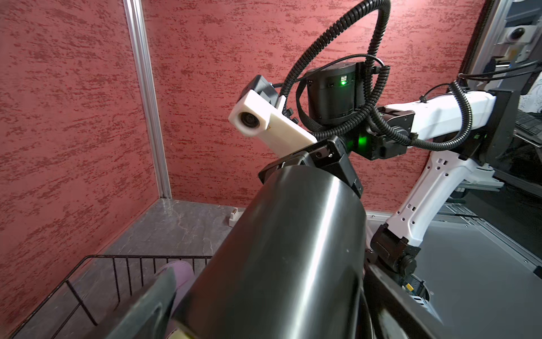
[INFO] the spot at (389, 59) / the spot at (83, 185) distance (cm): 91.7
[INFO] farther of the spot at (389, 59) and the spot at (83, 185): spot at (389, 59)
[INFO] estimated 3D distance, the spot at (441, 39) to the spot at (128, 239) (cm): 107.5
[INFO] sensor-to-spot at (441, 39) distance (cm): 55.2
